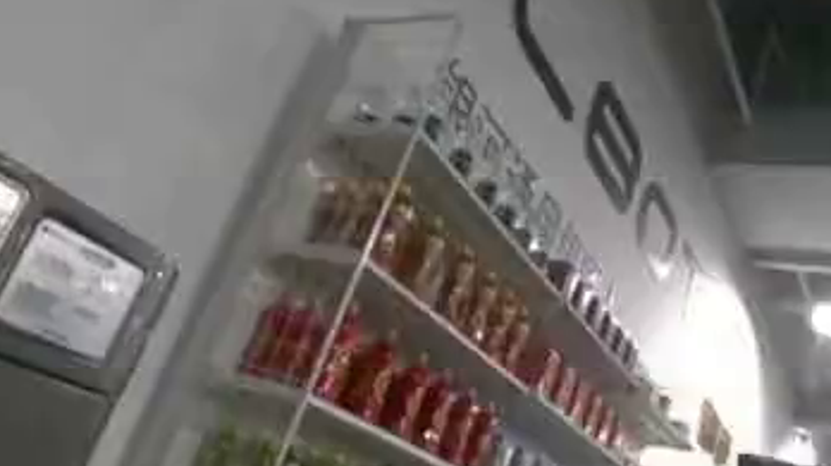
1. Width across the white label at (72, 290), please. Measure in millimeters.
97 mm
